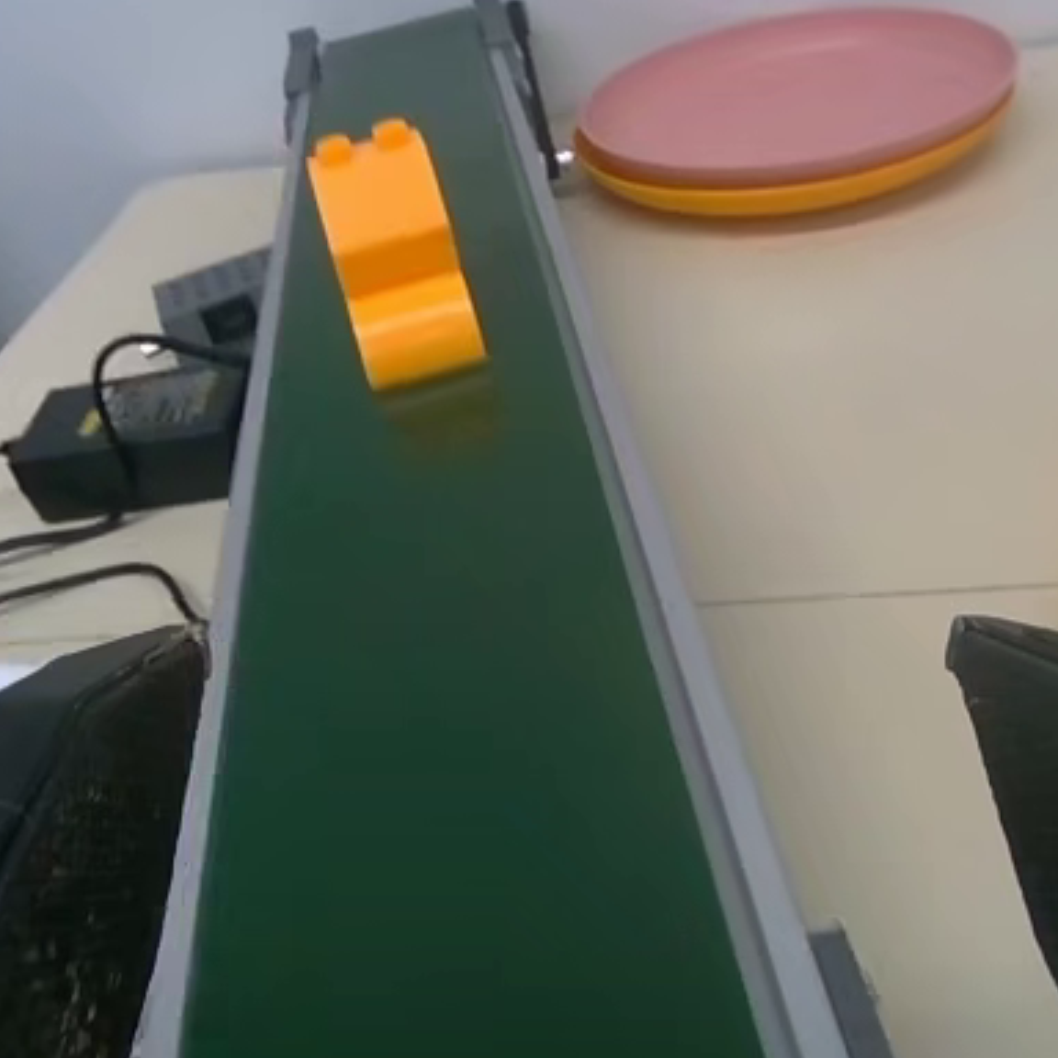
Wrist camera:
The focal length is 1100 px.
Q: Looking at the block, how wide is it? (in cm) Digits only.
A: 3.2
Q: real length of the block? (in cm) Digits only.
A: 6.9
